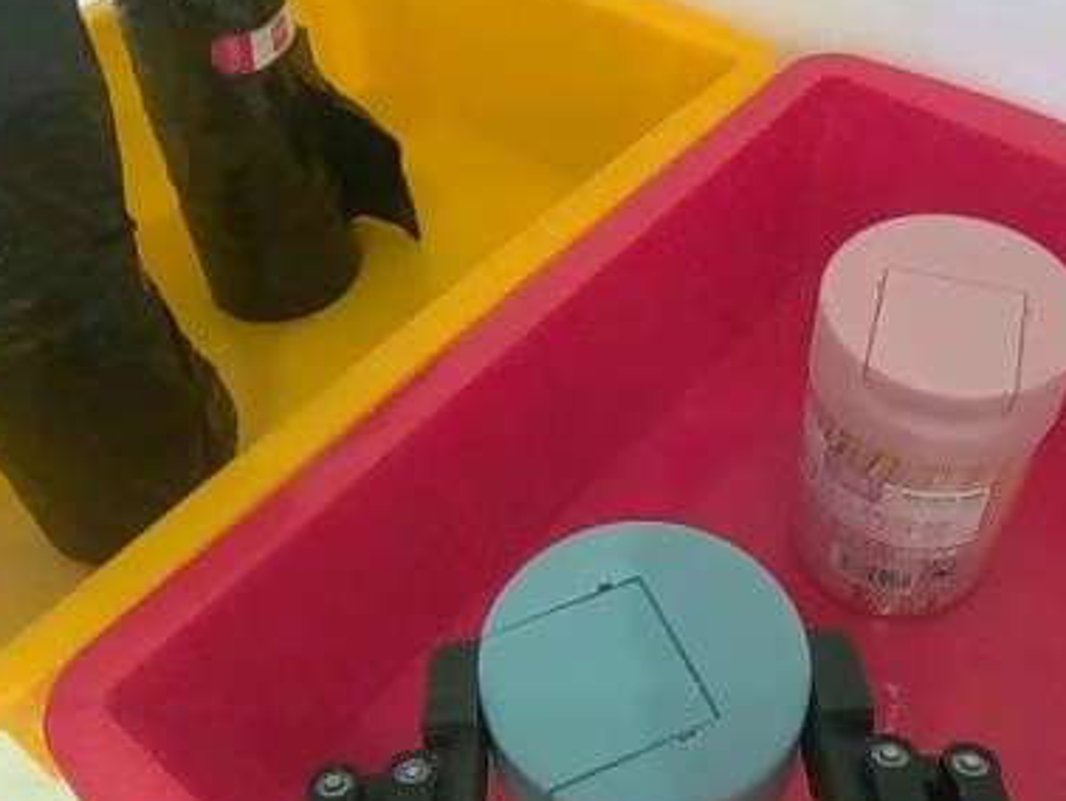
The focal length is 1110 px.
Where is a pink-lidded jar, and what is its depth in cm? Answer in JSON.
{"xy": [940, 407], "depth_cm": 19.7}
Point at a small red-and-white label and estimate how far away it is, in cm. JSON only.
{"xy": [252, 40], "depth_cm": 25.7}
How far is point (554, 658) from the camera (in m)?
0.157
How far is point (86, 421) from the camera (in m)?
0.233
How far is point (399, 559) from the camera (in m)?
0.225
